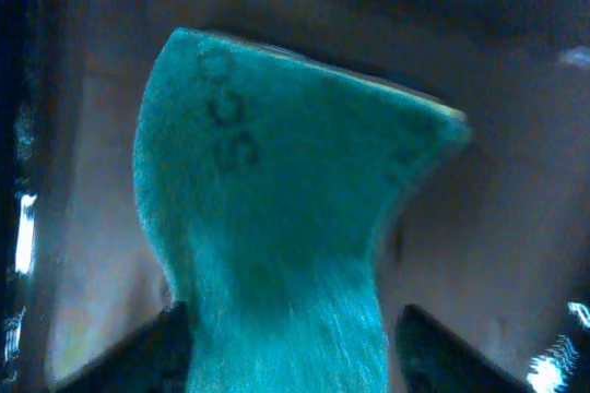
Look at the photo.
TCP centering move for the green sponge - 0.1cm to the left; 4.9cm up
